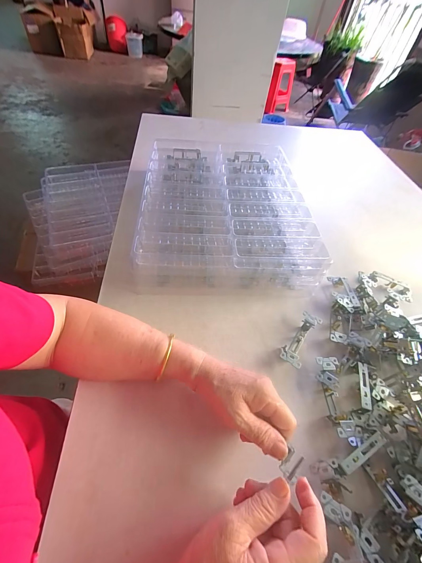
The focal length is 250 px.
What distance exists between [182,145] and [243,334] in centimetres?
52.0

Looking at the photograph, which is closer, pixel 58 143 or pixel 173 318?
pixel 173 318

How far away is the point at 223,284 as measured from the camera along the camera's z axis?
1.573ft

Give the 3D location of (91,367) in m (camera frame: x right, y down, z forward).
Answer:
(-0.159, 0.114, 0.334)

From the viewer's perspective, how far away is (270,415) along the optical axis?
28.6 cm

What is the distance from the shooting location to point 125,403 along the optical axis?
343 mm

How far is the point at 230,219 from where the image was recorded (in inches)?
19.14

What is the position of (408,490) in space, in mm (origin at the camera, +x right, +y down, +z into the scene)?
(220, 234, 282)

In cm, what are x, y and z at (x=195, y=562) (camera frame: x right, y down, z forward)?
(-1.2, 23.0, 20.6)

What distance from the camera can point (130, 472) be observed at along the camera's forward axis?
30.0 centimetres

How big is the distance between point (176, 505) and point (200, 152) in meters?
0.70

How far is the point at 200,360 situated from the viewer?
32.2cm

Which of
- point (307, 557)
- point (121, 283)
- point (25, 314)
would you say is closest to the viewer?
point (307, 557)

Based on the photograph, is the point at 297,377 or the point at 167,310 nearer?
the point at 297,377

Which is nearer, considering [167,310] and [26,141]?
[167,310]

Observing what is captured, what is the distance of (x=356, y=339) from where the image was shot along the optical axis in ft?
1.32

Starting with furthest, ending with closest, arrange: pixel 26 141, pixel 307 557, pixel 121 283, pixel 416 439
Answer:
pixel 26 141 → pixel 121 283 → pixel 416 439 → pixel 307 557

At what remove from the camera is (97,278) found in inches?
32.06

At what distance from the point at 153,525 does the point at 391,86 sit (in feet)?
9.38

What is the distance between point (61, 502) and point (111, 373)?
13.8cm

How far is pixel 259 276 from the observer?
1.536 ft

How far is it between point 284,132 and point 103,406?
1194mm

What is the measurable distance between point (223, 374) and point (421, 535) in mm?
239
